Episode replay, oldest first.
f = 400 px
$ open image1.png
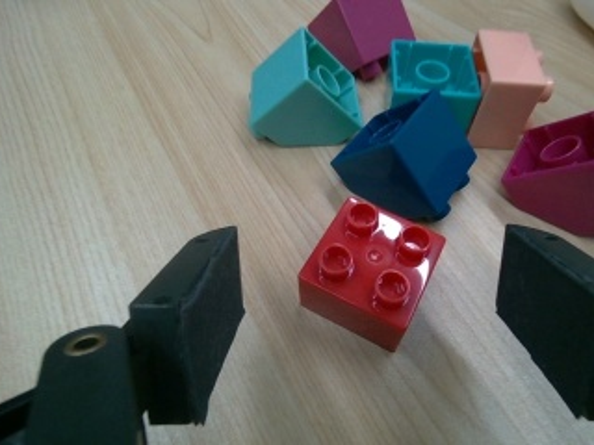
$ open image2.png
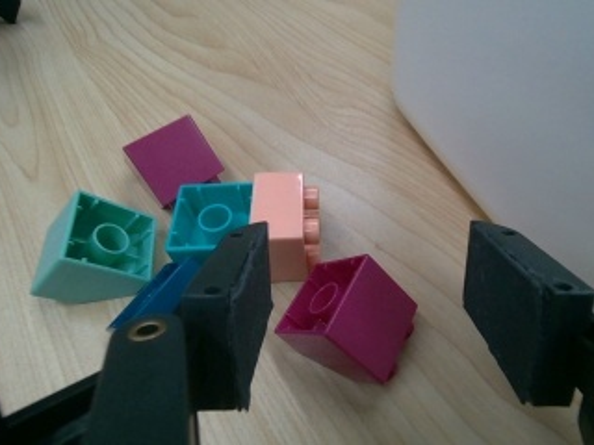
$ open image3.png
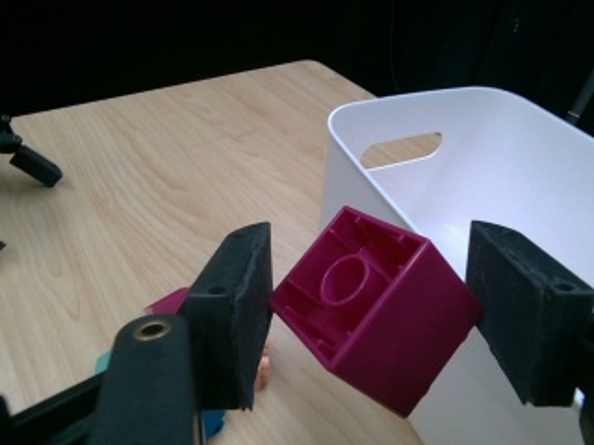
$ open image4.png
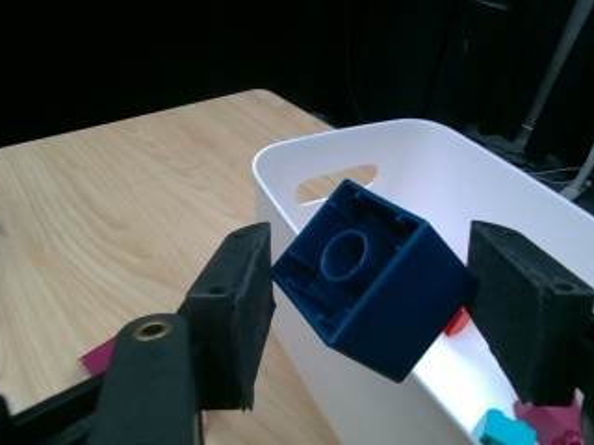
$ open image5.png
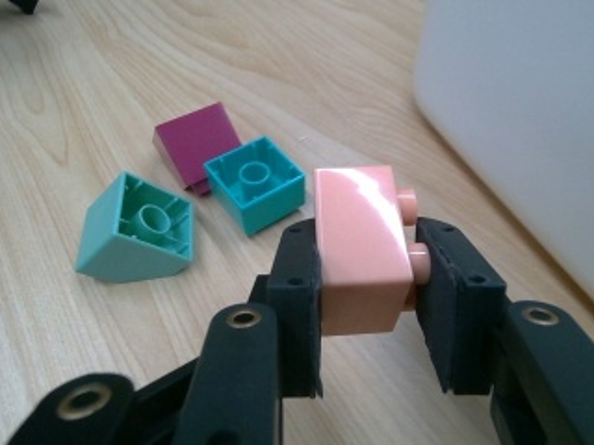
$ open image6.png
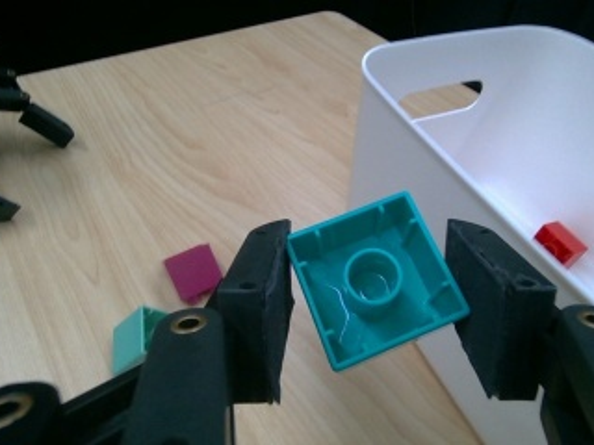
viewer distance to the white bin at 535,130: 303 millimeters
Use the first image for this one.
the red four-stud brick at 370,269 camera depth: 107 millimeters
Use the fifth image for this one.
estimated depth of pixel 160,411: 64 millimeters
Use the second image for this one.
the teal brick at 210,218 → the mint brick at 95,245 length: 42 millimeters
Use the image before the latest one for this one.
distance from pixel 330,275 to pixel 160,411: 40 millimeters
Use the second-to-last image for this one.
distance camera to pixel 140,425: 60 millimeters
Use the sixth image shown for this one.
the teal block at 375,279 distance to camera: 96 millimeters
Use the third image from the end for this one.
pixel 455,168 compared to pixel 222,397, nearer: pixel 222,397
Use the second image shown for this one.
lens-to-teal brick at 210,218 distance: 161 millimeters
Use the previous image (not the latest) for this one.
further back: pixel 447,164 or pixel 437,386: pixel 447,164
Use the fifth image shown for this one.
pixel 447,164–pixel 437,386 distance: 115 millimeters
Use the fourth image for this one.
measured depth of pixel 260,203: 254 millimeters
